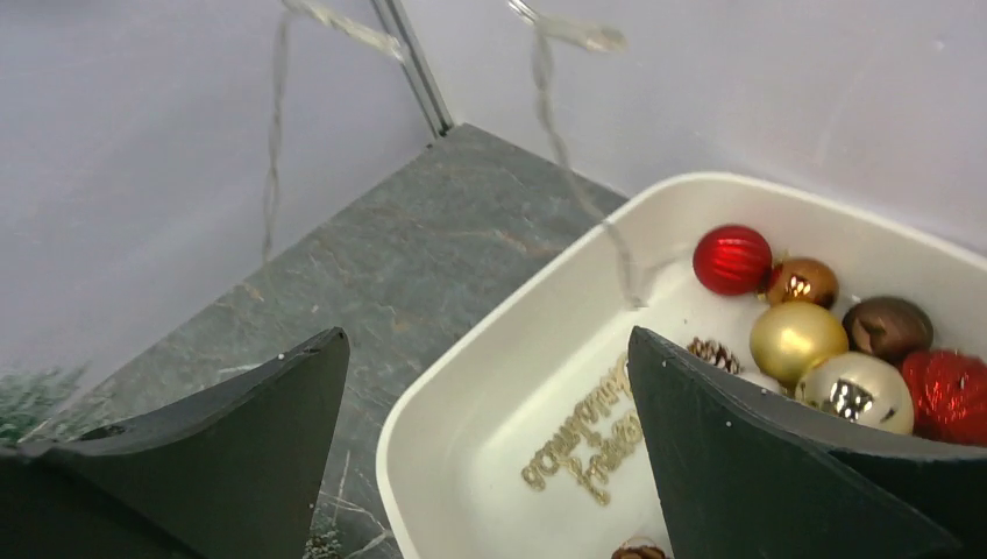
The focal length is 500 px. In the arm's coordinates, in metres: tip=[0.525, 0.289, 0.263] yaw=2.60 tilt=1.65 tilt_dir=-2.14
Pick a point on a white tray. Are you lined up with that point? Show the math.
White tray: pixel (488, 404)
Going straight down, the gripper lands: below the image
Error right in the image: about -0.066 m
Error up in the image: about 0.114 m
Image right, in the arm's axes = (cos(yaw), sin(yaw)) = (cos(2.60), sin(2.60)) = (-0.857, 0.516)
Image up, in the arm's axes = (-sin(yaw), cos(yaw)) = (-0.516, -0.857)
Move = error right * image right + error up * image up = -0.066 * (-0.857, 0.516) + 0.114 * (-0.516, -0.857) = (-0.002, -0.132) m
Goal = tip + move = (0.525, 0.289) + (-0.002, -0.132) = (0.523, 0.157) m
Length of the move = sqrt((-0.002)^2 + (-0.132)^2) = 0.132 m
Lined up (within 0.02 m)? 0.132 >= 0.02, so no
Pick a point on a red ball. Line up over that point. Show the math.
Red ball: pixel (731, 256)
Going straight down, the gripper lands: below the image
Error right in the image: about 0.136 m
Error up in the image: about 0.186 m
Image right, in the arm's axes = (cos(yaw), sin(yaw)) = (cos(2.60), sin(2.60)) = (-0.857, 0.516)
Image up, in the arm's axes = (-sin(yaw), cos(yaw)) = (-0.516, -0.857)
Move = error right * image right + error up * image up = 0.136 * (-0.857, 0.516) + 0.186 * (-0.516, -0.857) = (-0.213, -0.089) m
Goal = tip + move = (0.525, 0.289) + (-0.213, -0.089) = (0.312, 0.200) m
Length of the move = sqrt((-0.213)^2 + (-0.089)^2) = 0.231 m
Already lined up (within 0.02 m)? 0.231 >= 0.02, so no
